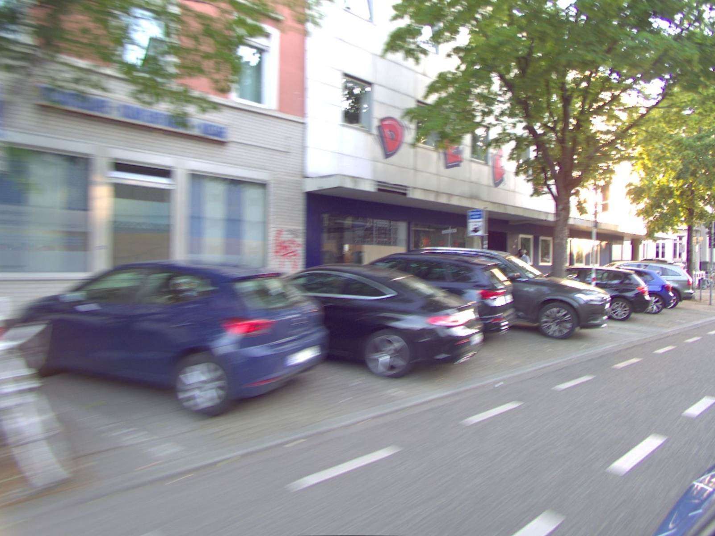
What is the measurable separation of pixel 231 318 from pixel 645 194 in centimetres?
1931

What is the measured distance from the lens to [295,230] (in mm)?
11844

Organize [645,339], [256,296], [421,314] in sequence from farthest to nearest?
[645,339], [421,314], [256,296]

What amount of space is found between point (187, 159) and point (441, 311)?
7090 mm

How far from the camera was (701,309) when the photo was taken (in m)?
16.0

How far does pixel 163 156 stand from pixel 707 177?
1867 cm

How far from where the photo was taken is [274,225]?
1145 cm

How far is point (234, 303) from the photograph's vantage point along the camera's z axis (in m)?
4.35

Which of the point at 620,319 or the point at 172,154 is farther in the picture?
the point at 620,319

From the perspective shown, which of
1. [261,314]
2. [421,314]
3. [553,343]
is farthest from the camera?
[553,343]

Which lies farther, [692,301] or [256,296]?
[692,301]

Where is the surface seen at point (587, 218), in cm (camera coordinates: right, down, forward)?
(1015, -210, 1972)

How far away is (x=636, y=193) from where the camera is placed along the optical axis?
17438 millimetres

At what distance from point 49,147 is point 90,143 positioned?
0.71 metres

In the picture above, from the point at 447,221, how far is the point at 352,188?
5662 millimetres

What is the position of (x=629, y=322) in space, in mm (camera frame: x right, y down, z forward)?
(7123, 1359, 11722)

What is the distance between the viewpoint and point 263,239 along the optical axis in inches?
449

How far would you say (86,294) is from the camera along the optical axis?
5.04 metres

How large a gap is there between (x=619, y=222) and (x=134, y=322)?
23.3 metres

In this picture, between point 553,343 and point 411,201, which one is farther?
point 411,201

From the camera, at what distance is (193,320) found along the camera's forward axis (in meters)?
4.35

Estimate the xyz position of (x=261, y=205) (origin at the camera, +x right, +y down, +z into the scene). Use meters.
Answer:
(-2.48, -1.55, 11.38)

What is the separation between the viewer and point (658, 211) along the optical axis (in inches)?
779
